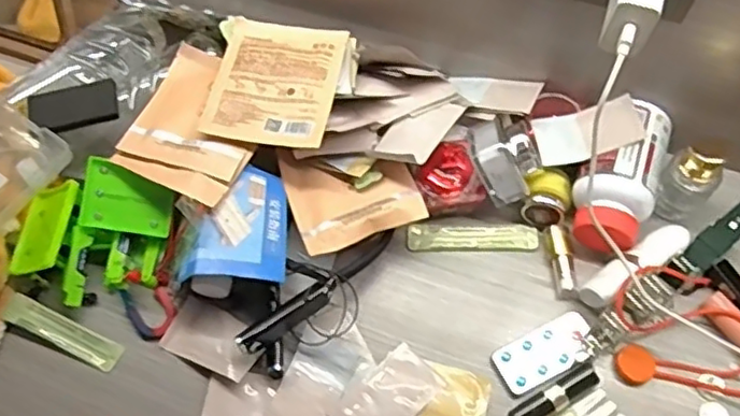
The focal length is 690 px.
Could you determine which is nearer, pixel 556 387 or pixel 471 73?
pixel 556 387

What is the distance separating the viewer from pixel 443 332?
589mm

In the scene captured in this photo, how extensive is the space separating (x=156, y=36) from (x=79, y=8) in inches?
4.20

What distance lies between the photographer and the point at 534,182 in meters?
0.597

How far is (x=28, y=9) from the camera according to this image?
74.2cm

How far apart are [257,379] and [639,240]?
1.107 feet

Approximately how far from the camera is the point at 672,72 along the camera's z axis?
611 mm

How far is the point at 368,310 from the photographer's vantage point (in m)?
0.600

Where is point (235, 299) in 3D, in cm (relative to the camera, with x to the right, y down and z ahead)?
(-11.4, 7.7, 58.2)

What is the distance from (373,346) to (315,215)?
0.122 metres

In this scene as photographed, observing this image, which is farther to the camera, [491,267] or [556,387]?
[491,267]

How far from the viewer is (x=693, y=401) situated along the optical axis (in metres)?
0.547

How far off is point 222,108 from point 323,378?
243 millimetres

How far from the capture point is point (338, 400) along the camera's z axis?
55.6cm

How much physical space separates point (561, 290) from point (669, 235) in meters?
0.099

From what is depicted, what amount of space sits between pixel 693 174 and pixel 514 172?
0.488 ft

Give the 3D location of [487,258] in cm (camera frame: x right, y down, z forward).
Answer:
(10.3, 4.4, 60.5)

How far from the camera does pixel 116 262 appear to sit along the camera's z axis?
1.911ft

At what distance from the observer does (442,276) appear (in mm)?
604

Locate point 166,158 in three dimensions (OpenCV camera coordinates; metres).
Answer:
(-0.171, -0.041, 0.576)

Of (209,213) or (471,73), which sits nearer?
(209,213)
